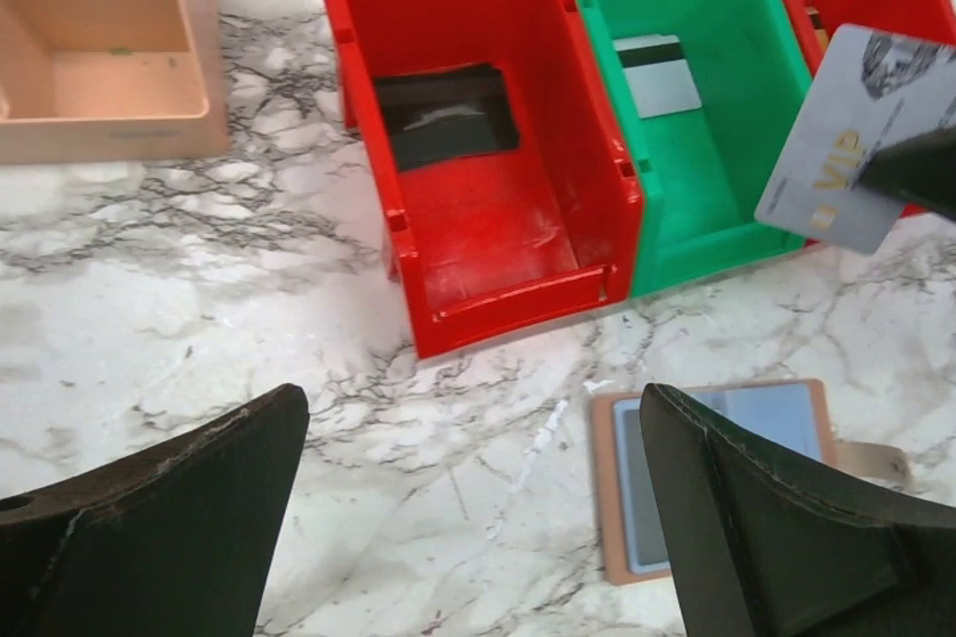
The separation between the fingertips and the card at (899, 84) measures twenty centimetres.
